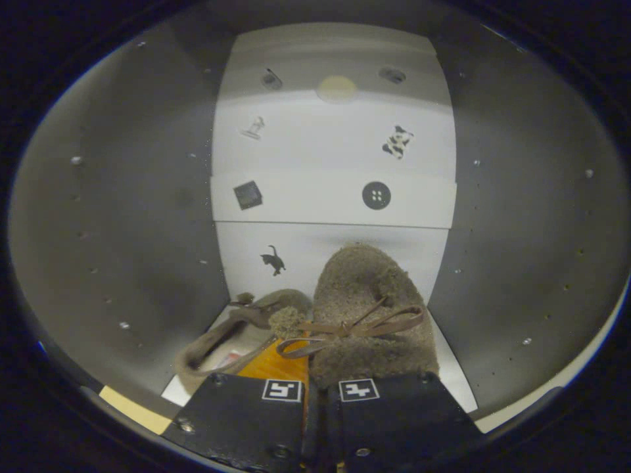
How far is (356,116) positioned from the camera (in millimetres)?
226

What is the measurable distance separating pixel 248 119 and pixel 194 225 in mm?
179

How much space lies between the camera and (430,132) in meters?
0.22

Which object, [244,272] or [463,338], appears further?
[244,272]

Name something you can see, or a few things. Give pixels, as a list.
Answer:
- open shoe cabinet (121, 230)

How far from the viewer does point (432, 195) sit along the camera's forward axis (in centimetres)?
24.7

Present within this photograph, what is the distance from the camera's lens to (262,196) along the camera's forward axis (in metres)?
0.27

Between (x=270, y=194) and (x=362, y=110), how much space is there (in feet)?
0.59

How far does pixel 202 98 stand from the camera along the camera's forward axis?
19.4 cm

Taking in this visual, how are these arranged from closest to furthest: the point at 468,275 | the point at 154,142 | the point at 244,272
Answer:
the point at 154,142
the point at 468,275
the point at 244,272

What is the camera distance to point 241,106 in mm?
229

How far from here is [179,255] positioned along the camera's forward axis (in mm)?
212

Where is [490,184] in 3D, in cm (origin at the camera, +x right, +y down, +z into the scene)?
(20.1, -7.0, 17.3)

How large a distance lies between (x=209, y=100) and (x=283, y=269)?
0.31m

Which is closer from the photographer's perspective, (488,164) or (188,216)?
(488,164)

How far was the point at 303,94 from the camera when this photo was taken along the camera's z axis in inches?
8.67

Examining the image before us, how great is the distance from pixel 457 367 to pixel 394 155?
1.061ft

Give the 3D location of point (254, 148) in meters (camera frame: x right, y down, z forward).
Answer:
(-0.081, -0.134, 0.249)
